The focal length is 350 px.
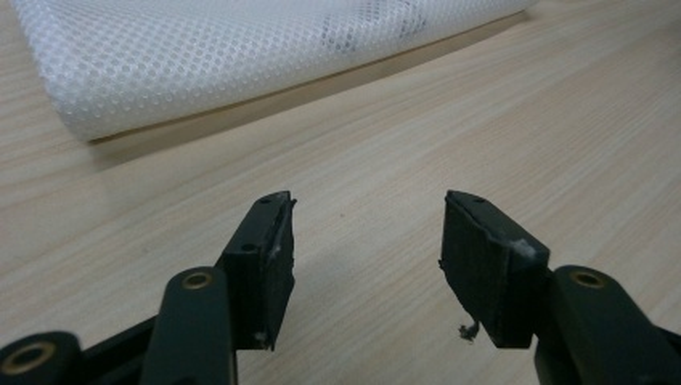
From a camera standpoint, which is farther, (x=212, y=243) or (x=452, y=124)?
(x=452, y=124)

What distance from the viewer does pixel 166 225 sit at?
134mm

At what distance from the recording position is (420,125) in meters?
0.185

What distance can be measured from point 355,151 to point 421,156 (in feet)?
0.110

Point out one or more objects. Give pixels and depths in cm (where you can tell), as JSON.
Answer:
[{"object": "pale wood-grain worktop", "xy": [497, 121], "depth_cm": 19.7}, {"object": "folded white mesh cloth", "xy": [199, 55]}]

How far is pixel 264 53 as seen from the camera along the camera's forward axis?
0.530 ft

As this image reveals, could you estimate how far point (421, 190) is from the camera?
0.164 metres

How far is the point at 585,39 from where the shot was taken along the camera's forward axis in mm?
259

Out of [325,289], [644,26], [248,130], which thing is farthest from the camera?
[644,26]

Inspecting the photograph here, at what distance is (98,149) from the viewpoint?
146 mm

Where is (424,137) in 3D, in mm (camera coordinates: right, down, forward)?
(44, -29, 181)

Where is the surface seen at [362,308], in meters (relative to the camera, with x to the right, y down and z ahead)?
(0.008, 0.044, 0.131)

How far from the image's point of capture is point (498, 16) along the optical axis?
240 mm

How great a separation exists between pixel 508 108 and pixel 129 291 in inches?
8.24

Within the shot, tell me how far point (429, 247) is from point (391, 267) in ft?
0.066

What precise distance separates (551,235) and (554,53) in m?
0.151

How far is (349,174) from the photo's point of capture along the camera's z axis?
16.1cm

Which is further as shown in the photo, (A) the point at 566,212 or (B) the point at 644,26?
(B) the point at 644,26
